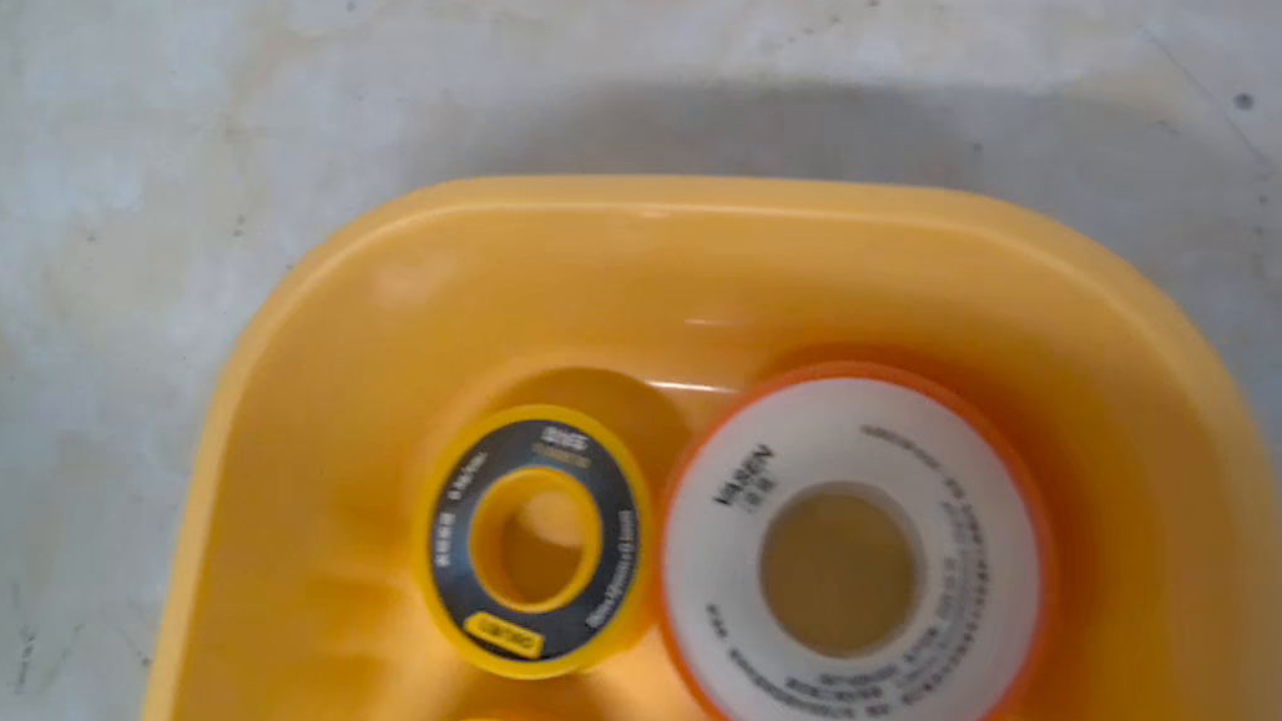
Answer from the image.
With the gripper at the image centre, which of its sides is more likely to bump the white-faced roll at <857, 662>, left or right?
right
If you swept your gaze across the photo from one side edge to the other, which edge, right or left, should you start from to reach the white-faced roll at <857, 662> as early as possible?
right
